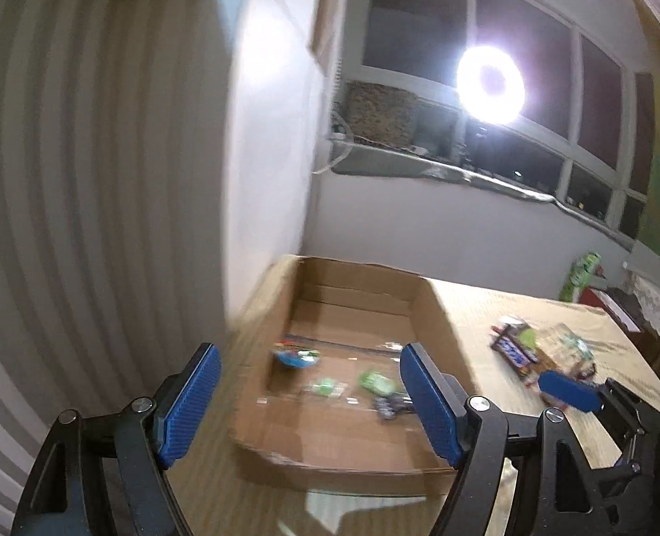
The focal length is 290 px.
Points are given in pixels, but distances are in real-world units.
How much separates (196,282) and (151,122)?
15.2 cm

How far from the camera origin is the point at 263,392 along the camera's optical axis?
0.212 m

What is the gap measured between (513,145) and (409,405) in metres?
1.747

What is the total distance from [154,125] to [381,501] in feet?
1.108

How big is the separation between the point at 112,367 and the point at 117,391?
0.035 m

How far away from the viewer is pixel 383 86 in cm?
124.5

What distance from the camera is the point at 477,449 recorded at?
5.3cm

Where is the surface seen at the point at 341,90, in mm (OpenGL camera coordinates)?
(73, 915, -1266)

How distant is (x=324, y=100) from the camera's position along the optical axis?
73.0 centimetres

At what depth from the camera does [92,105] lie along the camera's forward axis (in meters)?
0.149

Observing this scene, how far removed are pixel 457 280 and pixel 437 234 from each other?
0.192 meters

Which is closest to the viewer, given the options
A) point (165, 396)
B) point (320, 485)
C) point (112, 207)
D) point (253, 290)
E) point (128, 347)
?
point (165, 396)

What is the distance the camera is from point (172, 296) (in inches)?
10.06

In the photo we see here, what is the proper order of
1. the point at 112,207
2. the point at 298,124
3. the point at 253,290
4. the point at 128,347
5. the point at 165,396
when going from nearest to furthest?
the point at 165,396, the point at 112,207, the point at 128,347, the point at 253,290, the point at 298,124

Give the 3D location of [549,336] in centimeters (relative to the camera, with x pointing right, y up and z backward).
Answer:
(31.0, -9.3, -30.3)

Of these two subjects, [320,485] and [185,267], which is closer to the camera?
[320,485]

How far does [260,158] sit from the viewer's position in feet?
0.977

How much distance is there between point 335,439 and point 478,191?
2.767 feet

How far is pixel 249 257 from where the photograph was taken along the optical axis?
0.334m

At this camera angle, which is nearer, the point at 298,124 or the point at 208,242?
the point at 208,242

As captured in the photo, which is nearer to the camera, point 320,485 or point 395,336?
point 320,485

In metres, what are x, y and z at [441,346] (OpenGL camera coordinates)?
(0.110, -0.076, -0.257)

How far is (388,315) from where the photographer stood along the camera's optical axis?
0.356 m
